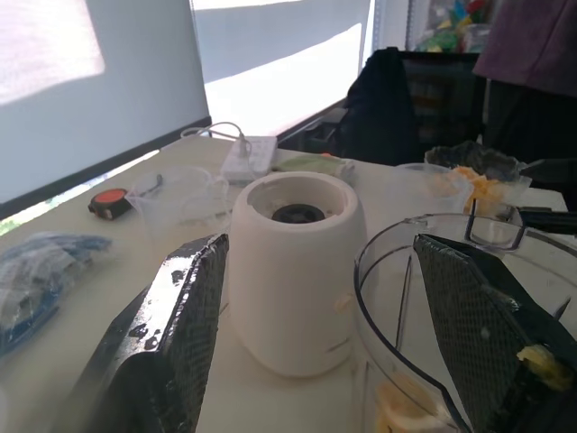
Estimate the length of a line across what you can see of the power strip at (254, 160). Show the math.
Physical size ≈ 9.1 cm
Endpoints: (224, 160), (272, 160)
Size in pixels = 272 − 224 = 48 px
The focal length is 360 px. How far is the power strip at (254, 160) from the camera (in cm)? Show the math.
Distance from the camera = focal length × physical size / size in pixels = 360 × 9.1 / 48 = 68.2 cm
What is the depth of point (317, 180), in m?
0.328
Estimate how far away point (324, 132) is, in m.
1.139
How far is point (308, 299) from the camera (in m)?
0.279
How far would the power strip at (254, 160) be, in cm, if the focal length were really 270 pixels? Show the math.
Distance from the camera = focal length × physical size / size in pixels = 270 × 9.1 / 48 = 51.2 cm
